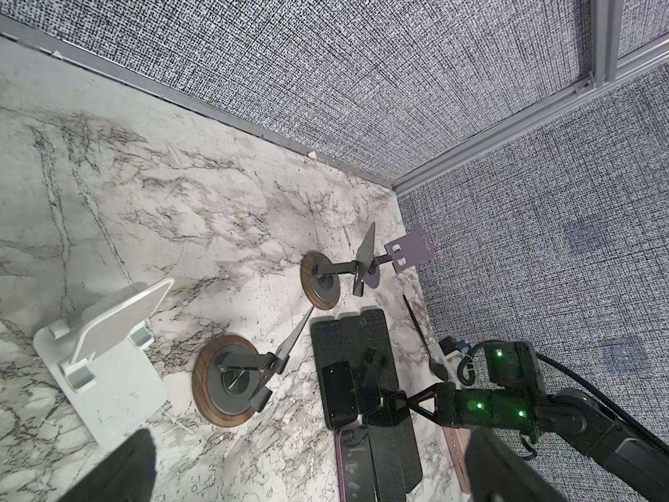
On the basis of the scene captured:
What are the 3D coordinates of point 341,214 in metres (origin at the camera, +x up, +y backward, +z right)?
(0.067, -0.665, 0.012)

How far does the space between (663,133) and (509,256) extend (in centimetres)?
33.0

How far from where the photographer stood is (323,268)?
1.700 feet

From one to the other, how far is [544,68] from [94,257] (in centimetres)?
80.1

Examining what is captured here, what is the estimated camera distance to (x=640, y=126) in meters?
0.687

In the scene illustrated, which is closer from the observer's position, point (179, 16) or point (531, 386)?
point (179, 16)

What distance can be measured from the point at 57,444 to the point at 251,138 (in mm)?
429

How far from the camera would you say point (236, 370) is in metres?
0.336

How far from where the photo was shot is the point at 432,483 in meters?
0.625

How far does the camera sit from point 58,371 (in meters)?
0.239

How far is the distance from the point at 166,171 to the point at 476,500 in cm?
40.9

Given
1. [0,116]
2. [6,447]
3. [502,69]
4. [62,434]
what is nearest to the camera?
[6,447]

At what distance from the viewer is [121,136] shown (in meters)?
0.350

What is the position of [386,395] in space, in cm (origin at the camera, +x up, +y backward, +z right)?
(-24.4, -58.6, 9.1)

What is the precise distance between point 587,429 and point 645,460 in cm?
6.0

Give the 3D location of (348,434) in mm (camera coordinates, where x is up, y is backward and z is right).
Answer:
(-258, -485, 19)

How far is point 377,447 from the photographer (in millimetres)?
525

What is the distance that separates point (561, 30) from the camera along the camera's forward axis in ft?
1.907

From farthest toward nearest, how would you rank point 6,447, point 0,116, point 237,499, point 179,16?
point 179,16 > point 237,499 > point 0,116 > point 6,447

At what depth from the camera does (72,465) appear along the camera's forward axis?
0.236m

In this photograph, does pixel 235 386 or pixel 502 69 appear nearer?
pixel 235 386

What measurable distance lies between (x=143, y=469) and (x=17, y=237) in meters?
0.282

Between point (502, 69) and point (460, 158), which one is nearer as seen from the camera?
point (502, 69)
